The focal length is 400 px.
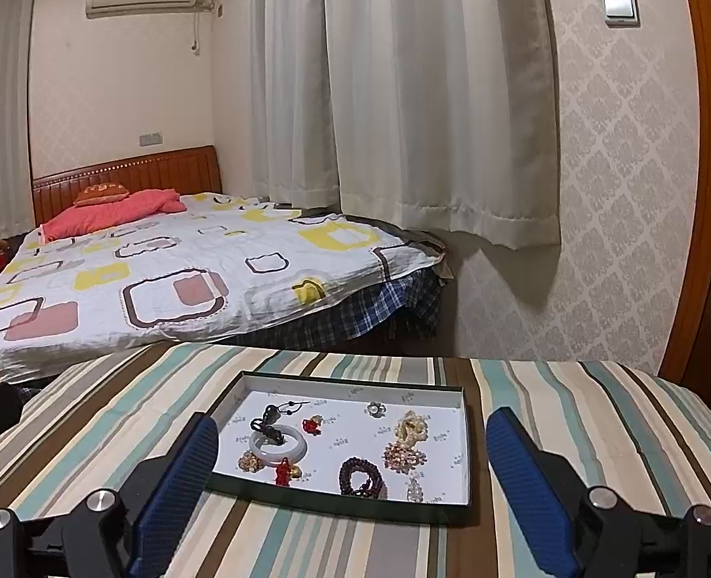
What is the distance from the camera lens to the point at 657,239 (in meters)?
0.70

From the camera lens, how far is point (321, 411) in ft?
1.76

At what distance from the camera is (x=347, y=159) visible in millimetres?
1402

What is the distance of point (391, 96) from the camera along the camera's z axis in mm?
1080

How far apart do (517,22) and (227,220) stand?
55.24 inches

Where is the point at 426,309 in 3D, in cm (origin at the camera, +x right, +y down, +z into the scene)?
(22.7, 6.5, 128.3)

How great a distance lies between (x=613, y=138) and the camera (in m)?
0.72

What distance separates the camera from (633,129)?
67.7 cm

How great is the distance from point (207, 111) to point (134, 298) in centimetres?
234.6

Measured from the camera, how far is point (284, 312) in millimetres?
971

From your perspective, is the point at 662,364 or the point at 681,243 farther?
the point at 662,364

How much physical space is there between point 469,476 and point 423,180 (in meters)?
0.89

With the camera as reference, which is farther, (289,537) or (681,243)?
(681,243)

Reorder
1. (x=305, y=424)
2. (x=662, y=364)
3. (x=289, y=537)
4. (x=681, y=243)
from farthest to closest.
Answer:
1. (x=662, y=364)
2. (x=681, y=243)
3. (x=305, y=424)
4. (x=289, y=537)

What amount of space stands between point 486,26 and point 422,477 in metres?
0.94

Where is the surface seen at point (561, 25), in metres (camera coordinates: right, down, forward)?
(0.497, -0.644, 0.723)

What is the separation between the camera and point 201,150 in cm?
268.9
